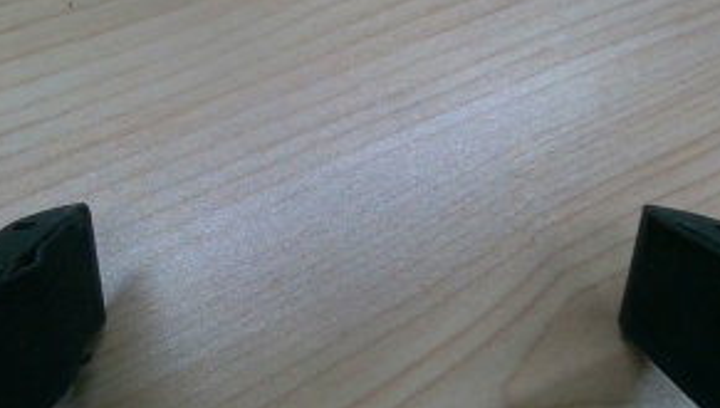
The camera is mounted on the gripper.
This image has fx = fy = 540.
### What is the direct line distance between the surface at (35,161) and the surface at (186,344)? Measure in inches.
about 2.0 inches

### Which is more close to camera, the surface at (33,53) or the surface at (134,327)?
the surface at (134,327)

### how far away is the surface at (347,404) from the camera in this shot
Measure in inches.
about 3.7 inches

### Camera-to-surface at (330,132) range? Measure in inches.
about 4.5 inches

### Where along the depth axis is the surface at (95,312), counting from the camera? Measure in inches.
about 3.5 inches

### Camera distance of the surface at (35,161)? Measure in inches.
about 4.1 inches

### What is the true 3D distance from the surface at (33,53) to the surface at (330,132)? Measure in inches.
about 2.8 inches

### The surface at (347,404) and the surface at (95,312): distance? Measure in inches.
about 1.8 inches

